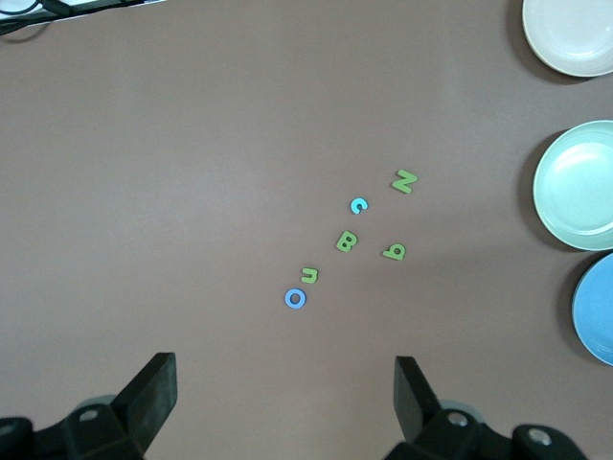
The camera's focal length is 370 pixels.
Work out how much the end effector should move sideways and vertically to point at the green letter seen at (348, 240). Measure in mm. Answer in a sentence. I'd say 72 millimetres right and 14 millimetres up.
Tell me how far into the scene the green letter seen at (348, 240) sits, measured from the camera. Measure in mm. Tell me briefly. Roughly 604 millimetres.
